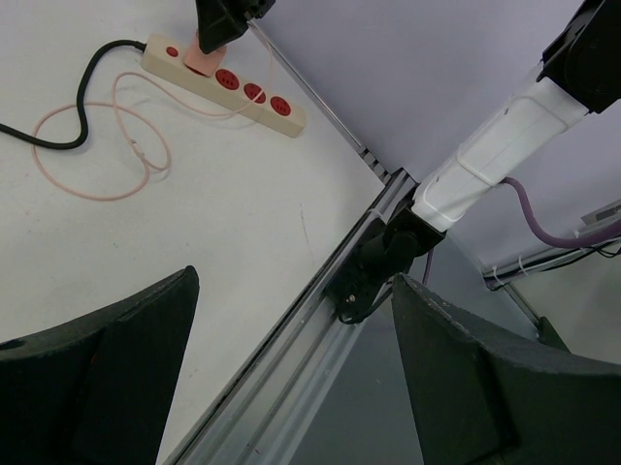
In camera coordinates, point x=166, y=338 has a depth of 12 cm.
Point x=348, y=383 sits 47 cm from the camera.
The camera depth at point x=214, y=368 is 38 cm.
The estimated depth of point x=142, y=363 from the camera is 10 cm.
Measured from the camera, point x=127, y=74 is 48 cm away.
Along the camera's viewing axis, point x=146, y=127 is 46 cm out.
The camera sees point x=272, y=347 at a depth of 43 cm.
The real-world distance between point x=127, y=74 and point x=142, y=363 is approximately 49 cm.
